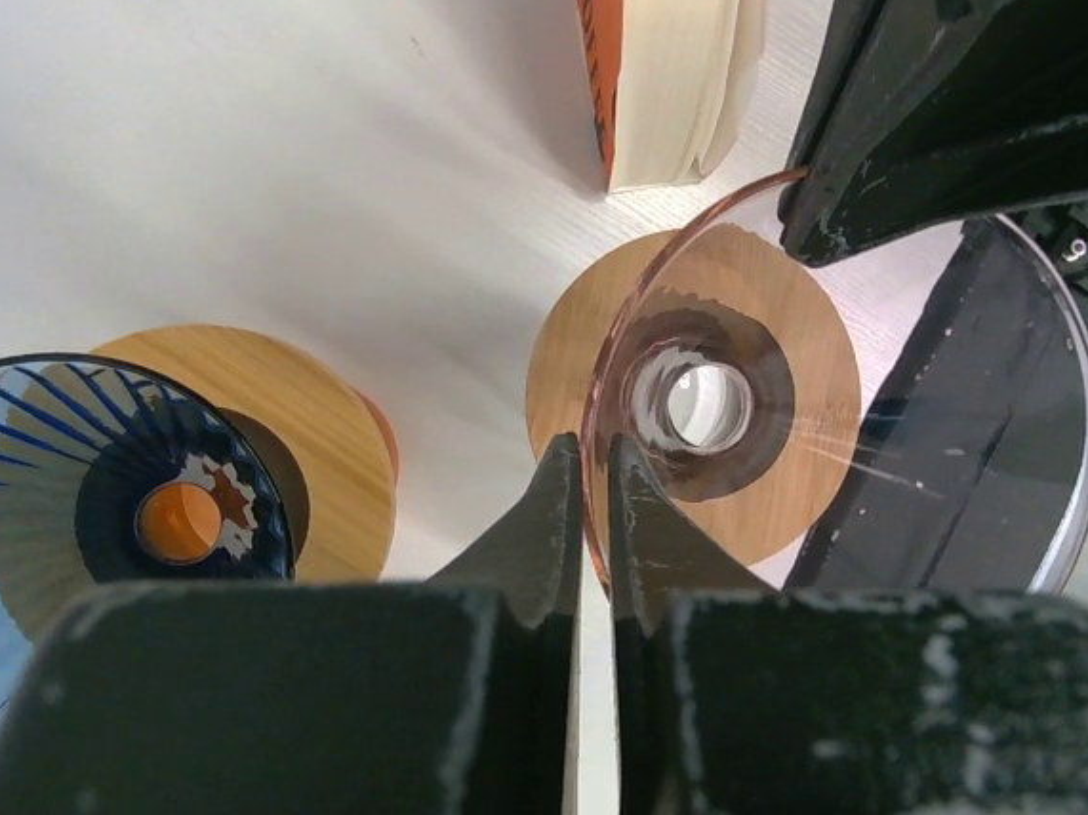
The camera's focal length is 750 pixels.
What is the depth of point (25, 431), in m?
0.178
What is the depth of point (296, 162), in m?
0.376
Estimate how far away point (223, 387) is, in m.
0.236
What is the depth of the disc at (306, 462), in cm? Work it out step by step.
Physical size ≈ 9.7 cm
Opposite edges: (184, 326), (388, 553)
Size in the image = √((388 - 184)² + (553 - 326)²) = 305 px
Distance from the camera = focal length · physical size / size in the image = 750 · 9.7 / 305 = 23.9 cm
